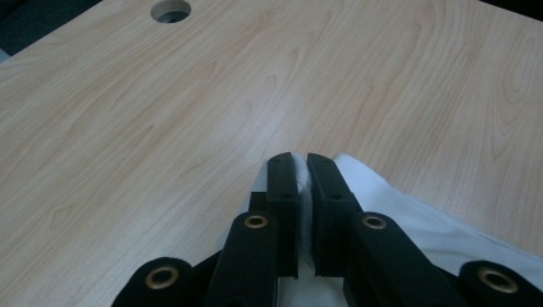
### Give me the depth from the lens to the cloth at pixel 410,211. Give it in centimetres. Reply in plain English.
21.4 cm or so.

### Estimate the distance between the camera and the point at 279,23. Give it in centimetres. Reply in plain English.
Depth: 33.7 cm.

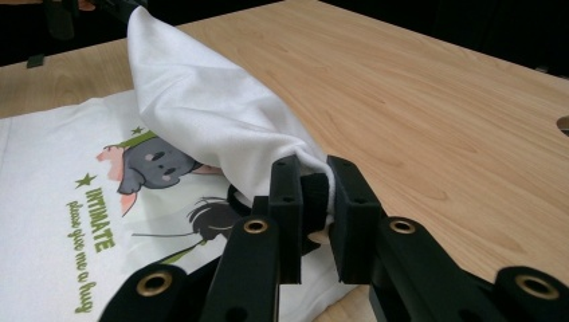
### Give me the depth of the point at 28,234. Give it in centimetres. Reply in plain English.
20.3 cm or so.

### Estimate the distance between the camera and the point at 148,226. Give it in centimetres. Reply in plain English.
Depth: 20.1 cm.

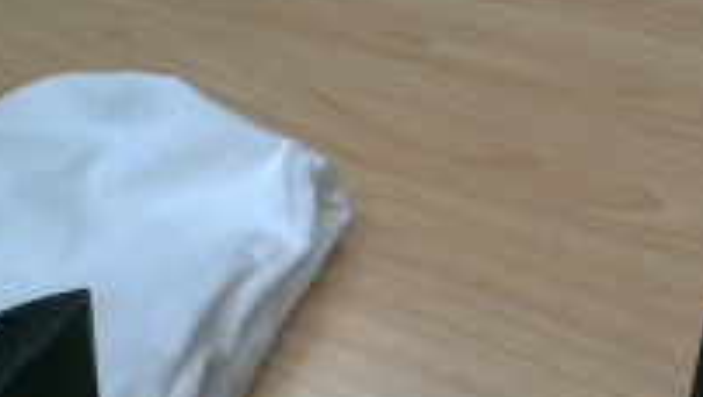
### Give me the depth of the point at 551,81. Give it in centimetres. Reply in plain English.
31.5 cm or so.

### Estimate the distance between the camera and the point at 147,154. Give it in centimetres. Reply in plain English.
Depth: 23.2 cm.

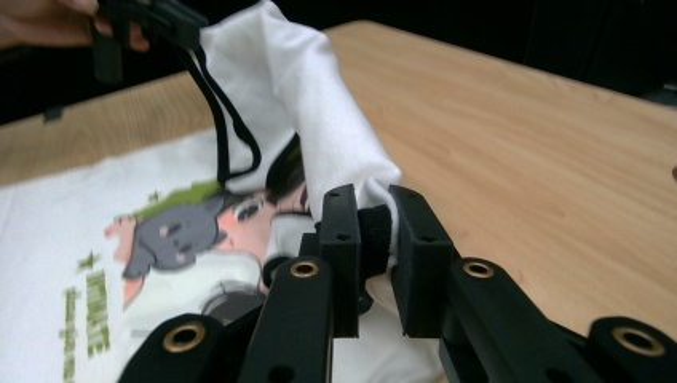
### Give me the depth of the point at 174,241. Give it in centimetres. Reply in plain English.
24.4 cm or so.

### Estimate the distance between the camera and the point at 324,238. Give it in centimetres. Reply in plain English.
Depth: 7.4 cm.

